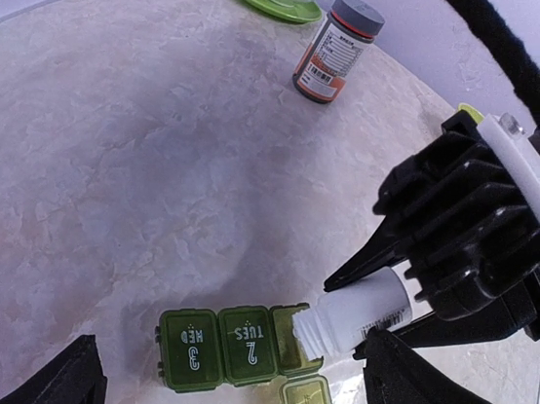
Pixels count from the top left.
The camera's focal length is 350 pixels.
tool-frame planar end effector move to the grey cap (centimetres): 10.8 to the right and 10.8 up
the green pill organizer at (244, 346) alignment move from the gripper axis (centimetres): 0.7 to the right and 5.6 down
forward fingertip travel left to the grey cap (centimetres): 24.6
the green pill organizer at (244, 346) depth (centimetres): 15.9
